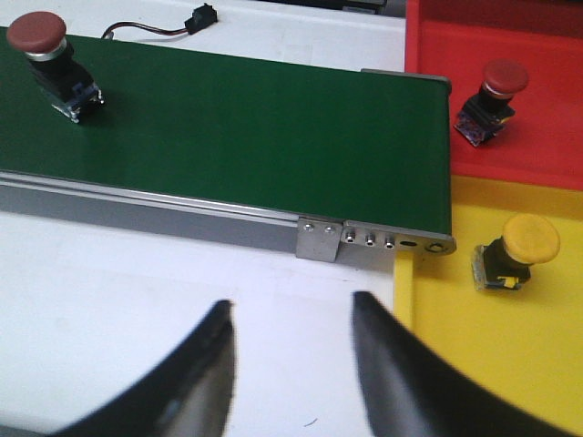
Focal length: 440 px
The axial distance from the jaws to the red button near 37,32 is 9 inches.
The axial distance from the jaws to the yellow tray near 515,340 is 7 inches.
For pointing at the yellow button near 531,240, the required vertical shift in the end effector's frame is down.
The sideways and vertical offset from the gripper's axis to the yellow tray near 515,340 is 7 inches right and 6 inches down.
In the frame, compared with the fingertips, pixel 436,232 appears higher.
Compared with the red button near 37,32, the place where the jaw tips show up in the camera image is lower.
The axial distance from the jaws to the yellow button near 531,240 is 7 inches.
